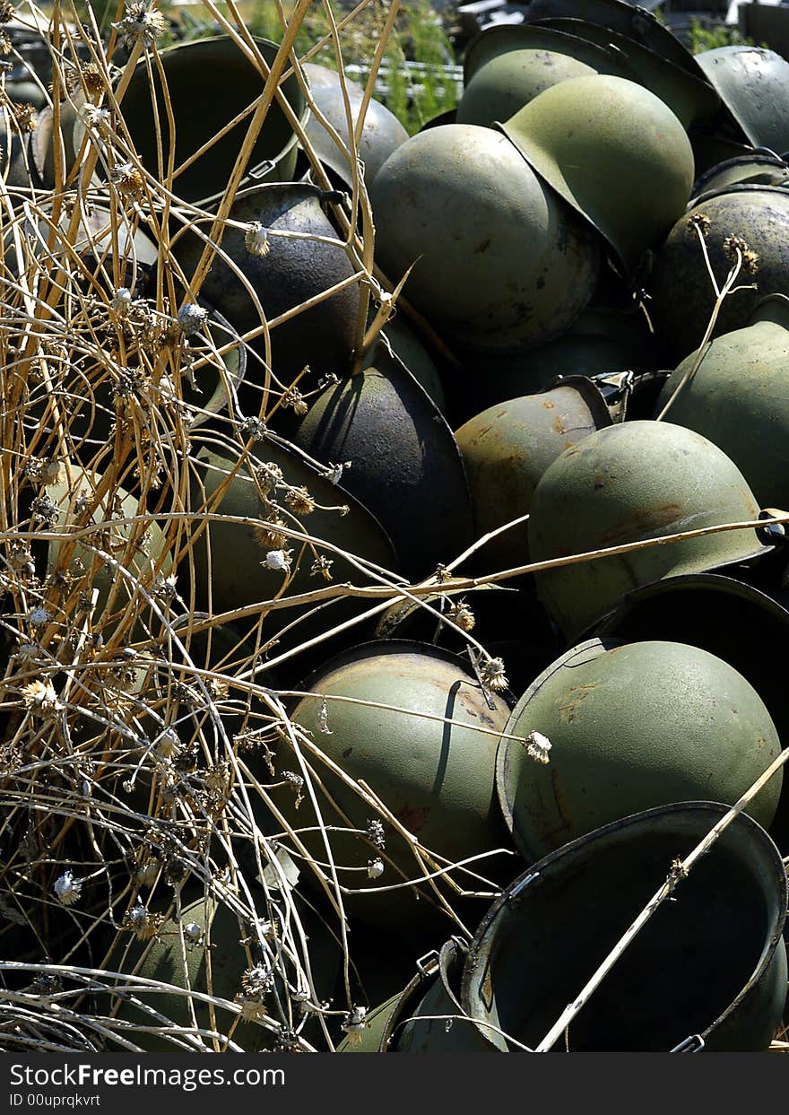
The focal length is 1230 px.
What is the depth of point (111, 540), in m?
2.51
